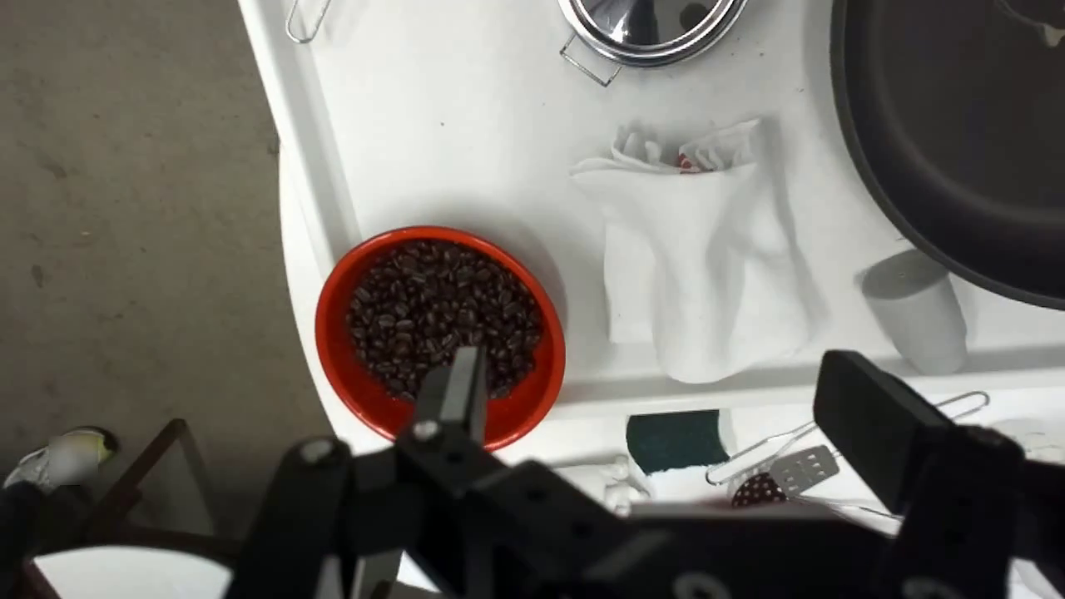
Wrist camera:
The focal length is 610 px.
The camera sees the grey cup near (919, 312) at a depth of 35.0 cm.
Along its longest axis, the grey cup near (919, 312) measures 7.9 cm.
